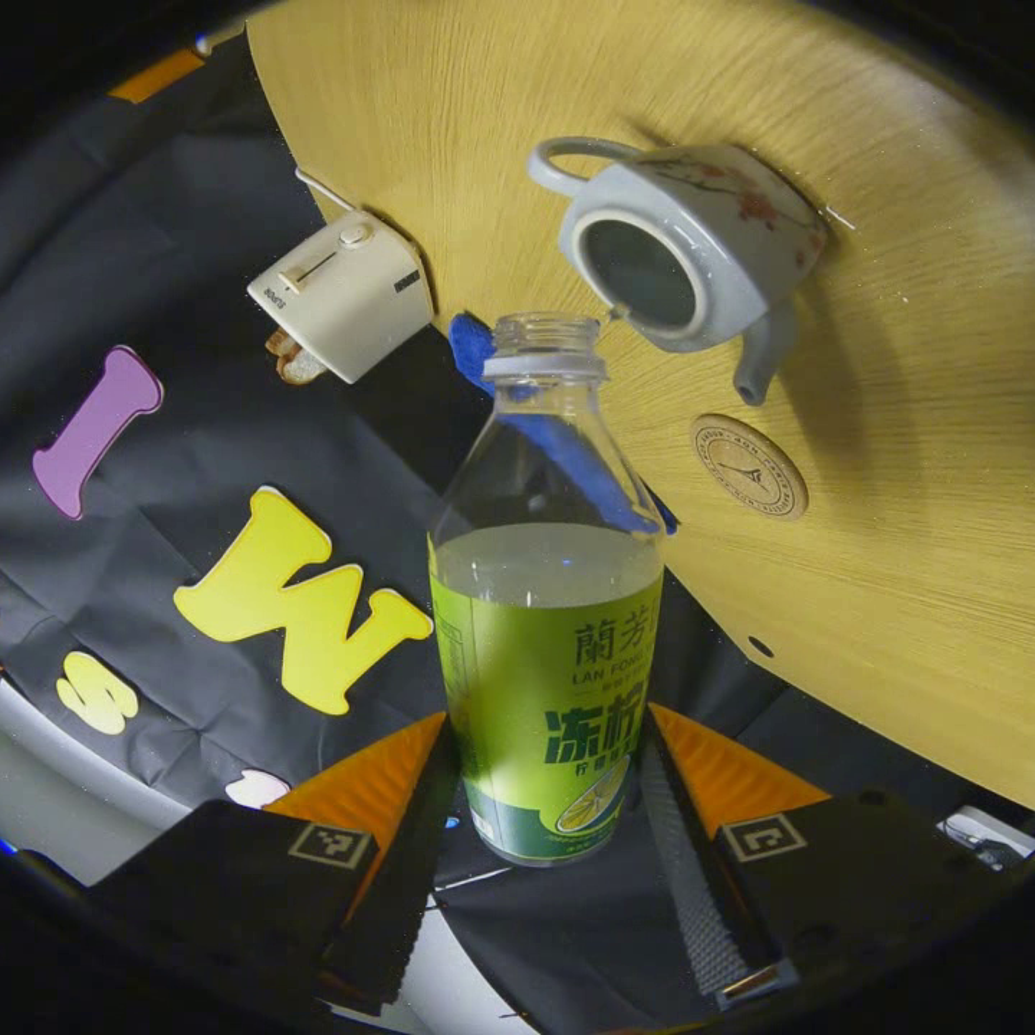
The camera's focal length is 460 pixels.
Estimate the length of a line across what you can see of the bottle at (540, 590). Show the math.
True size ≈ 5.2 cm
Endpoints: (431, 590), (661, 590)
Apparent size = 661 − 431 = 230 px
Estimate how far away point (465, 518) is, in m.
0.10
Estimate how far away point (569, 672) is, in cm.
9.4
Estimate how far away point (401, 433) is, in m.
0.54
